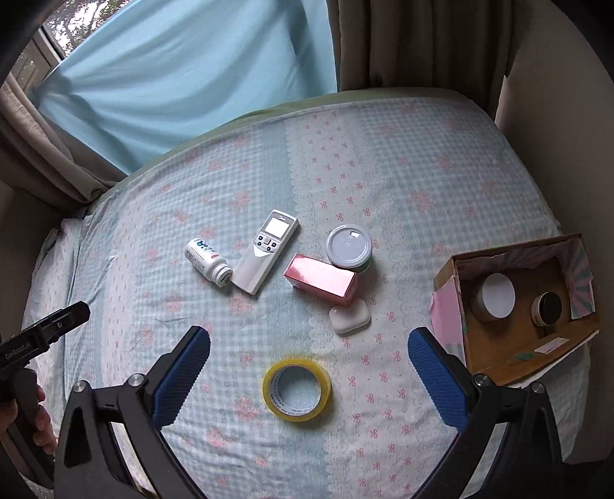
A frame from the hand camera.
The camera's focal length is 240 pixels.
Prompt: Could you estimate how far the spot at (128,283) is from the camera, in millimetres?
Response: 476

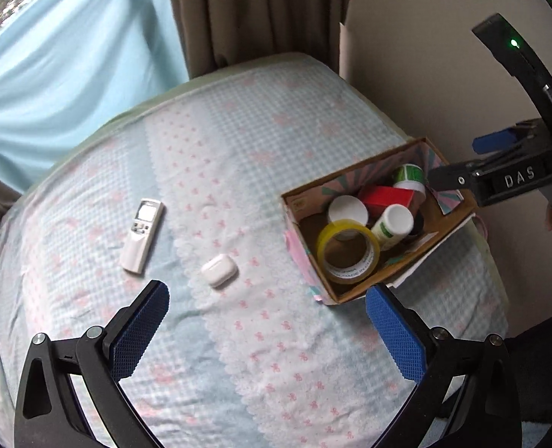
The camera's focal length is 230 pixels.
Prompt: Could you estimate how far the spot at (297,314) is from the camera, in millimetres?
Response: 360

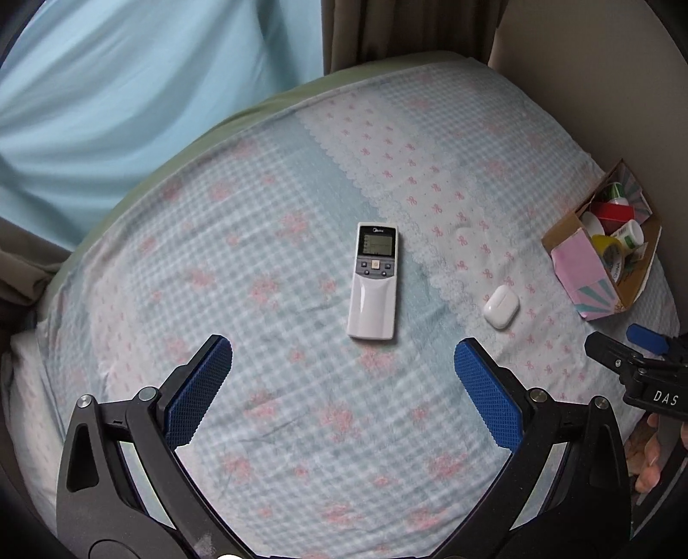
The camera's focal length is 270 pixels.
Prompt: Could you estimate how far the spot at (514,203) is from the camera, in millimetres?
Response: 367

